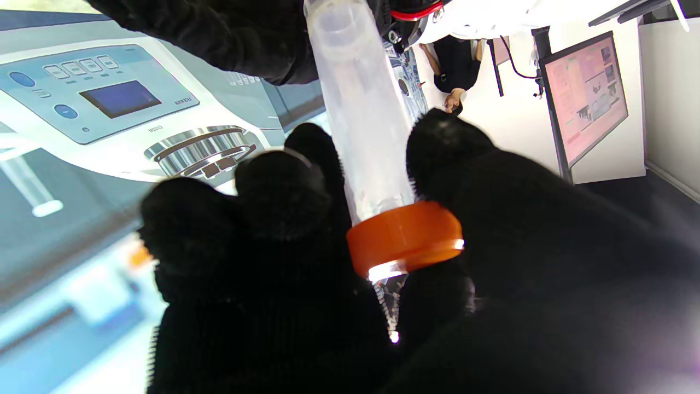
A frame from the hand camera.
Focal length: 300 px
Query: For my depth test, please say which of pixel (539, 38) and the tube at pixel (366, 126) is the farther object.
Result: pixel (539, 38)
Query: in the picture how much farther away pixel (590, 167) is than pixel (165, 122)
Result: 109.7 in
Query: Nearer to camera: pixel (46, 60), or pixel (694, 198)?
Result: pixel (46, 60)
